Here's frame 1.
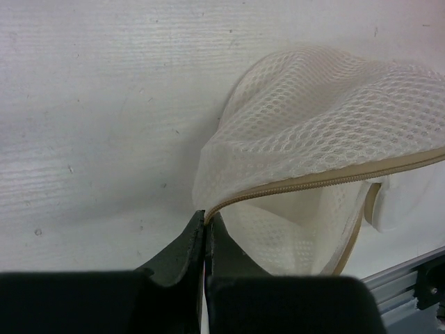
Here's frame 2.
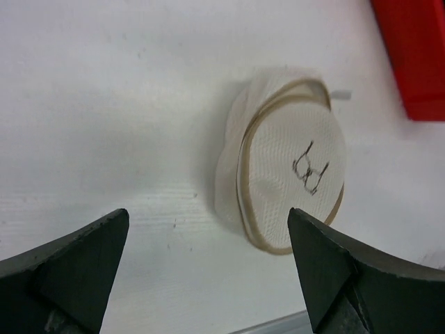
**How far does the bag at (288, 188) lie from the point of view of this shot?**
260 mm

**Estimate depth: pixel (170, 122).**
250 mm

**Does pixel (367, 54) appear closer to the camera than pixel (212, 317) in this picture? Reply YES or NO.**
NO

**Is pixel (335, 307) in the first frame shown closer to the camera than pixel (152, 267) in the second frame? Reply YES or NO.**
YES

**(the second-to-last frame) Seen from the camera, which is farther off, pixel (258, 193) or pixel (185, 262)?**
pixel (258, 193)

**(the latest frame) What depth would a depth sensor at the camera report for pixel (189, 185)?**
265 mm

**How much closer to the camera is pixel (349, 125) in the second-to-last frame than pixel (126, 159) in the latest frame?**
103 mm

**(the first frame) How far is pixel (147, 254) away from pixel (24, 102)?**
129 mm

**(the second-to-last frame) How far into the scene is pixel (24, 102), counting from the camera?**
153 mm

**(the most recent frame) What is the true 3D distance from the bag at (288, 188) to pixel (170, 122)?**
128 mm

